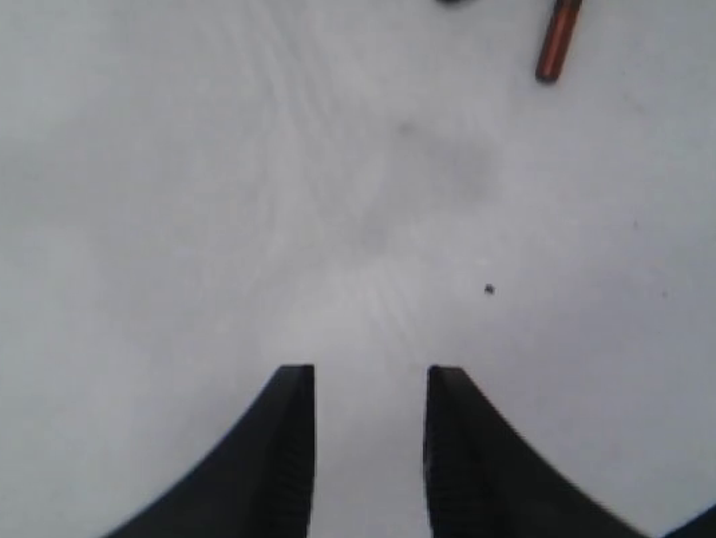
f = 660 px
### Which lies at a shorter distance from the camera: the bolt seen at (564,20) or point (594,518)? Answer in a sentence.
Pretty sure it's point (594,518).

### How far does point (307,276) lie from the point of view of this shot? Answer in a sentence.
That's 25.7 cm.

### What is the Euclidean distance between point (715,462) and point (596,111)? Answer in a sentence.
That's roughly 15.3 cm.

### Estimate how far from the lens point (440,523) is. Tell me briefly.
10.4 cm.

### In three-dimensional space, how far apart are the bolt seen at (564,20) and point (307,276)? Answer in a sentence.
That's roughly 15.2 cm.

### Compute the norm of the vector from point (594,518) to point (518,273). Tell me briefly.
Close to 20.3 cm.

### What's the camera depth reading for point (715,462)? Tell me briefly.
Roughly 27.6 cm.

